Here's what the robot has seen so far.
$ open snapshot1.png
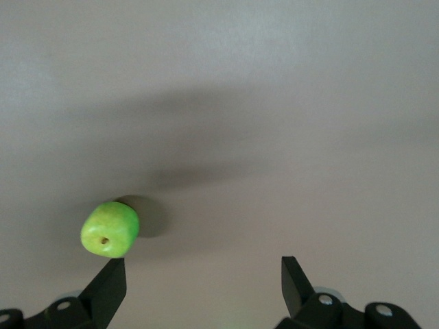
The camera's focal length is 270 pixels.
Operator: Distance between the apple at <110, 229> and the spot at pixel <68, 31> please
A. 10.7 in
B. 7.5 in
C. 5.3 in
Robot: A
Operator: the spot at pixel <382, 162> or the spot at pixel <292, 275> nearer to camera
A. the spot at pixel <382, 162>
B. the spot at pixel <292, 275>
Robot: B
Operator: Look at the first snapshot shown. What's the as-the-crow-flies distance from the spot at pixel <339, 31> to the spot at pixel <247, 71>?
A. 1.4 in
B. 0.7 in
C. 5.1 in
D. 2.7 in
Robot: C
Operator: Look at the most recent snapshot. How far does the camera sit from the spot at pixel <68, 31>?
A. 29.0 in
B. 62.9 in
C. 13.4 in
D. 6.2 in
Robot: C
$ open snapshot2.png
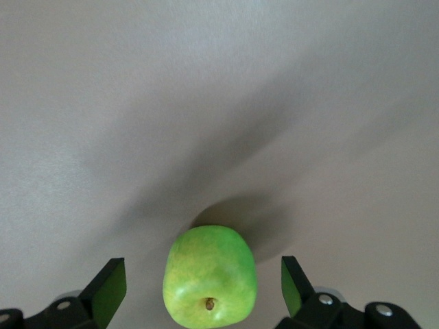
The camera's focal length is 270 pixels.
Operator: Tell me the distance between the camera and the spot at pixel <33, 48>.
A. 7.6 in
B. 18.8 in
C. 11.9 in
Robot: A
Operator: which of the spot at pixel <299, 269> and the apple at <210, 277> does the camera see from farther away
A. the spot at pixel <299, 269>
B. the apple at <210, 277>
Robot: B
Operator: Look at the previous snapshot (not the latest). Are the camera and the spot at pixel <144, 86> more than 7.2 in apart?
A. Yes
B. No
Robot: A
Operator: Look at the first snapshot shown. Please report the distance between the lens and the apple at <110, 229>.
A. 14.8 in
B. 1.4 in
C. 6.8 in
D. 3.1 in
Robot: A
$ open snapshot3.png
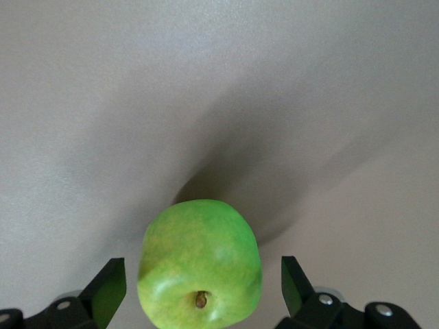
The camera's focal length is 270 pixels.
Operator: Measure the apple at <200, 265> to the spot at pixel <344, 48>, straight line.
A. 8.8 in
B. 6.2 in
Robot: B
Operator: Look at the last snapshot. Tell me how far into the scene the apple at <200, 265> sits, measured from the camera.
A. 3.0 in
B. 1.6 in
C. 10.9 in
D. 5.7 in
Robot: D
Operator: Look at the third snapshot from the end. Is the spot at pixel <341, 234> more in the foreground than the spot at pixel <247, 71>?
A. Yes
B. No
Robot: B
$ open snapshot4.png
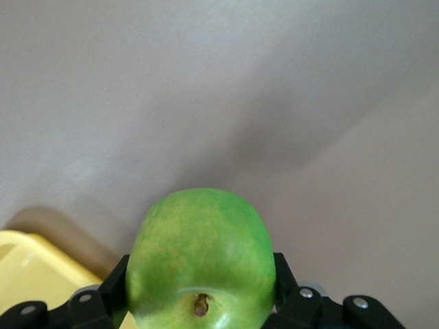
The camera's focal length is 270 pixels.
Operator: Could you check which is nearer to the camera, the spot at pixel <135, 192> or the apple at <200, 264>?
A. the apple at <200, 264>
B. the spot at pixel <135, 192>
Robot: A
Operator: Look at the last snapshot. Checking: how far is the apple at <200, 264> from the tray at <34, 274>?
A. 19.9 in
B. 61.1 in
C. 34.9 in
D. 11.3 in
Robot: D
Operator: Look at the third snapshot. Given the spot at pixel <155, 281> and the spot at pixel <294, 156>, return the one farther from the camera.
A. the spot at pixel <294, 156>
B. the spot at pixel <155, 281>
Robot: A
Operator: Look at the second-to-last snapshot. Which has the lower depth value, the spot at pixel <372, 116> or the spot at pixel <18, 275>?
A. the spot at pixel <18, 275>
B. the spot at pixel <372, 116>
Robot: B
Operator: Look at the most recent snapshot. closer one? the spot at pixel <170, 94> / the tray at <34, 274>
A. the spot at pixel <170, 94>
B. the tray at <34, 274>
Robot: A
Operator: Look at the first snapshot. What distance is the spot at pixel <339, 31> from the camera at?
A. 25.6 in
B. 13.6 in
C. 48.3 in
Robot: B
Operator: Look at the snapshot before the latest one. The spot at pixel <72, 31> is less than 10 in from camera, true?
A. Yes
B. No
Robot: A
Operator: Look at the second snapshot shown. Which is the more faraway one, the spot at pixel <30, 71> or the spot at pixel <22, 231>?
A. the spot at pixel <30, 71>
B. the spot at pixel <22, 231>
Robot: B
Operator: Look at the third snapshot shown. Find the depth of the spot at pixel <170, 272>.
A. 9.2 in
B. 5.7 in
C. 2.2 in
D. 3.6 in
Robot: B
